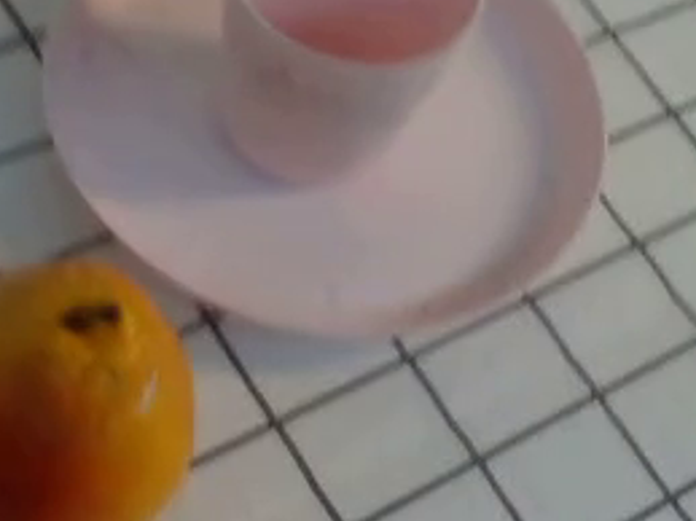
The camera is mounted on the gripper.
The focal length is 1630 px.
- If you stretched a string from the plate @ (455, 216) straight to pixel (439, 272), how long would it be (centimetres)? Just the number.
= 2.3
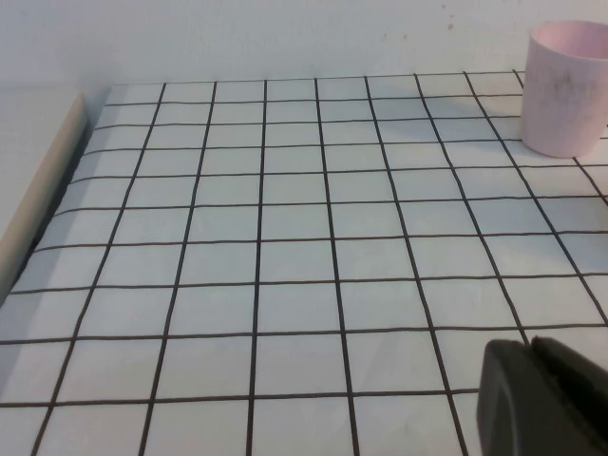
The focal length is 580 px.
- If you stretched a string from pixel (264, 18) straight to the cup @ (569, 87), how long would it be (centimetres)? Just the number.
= 25.5
